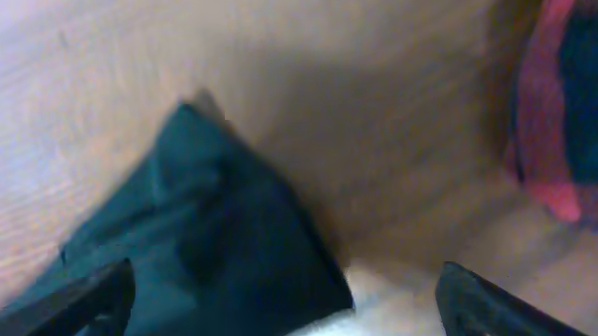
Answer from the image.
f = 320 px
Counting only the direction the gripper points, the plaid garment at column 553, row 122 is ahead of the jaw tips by 0.021 m.
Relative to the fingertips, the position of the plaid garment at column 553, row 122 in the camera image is higher.
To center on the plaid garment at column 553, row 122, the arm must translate right.
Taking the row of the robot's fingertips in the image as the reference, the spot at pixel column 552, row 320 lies below it.
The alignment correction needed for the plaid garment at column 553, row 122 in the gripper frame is 0.081 m right and 0.044 m up.
